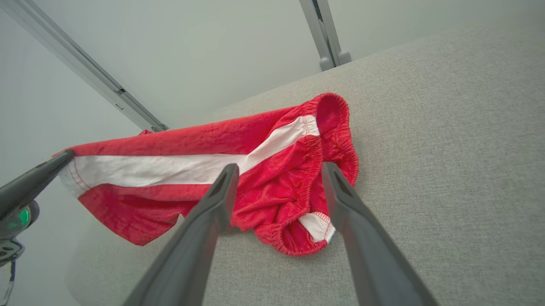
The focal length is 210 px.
distance from camera to the garment at <273, 170>?
25cm.
Is it more than 100cm from the camera to the spot at pixel <95, 244>? True or false?
False.
Looking at this photo, what's the depth of the spot at pixel <140, 109>?
113cm.
Compute the depth of the spot at pixel <451, 188> in camera coordinates.
19cm.
I'm trying to figure out if the spot at pixel <110, 30> or the spot at pixel <481, 42> is closer to the camera. Which?
The spot at pixel <481, 42>.
Pick the nearer of the spot at pixel <357, 133> and the spot at pixel <173, 96>.
The spot at pixel <357, 133>.
how far is it the spot at pixel <95, 244> to the garment at <273, 170>
47cm.
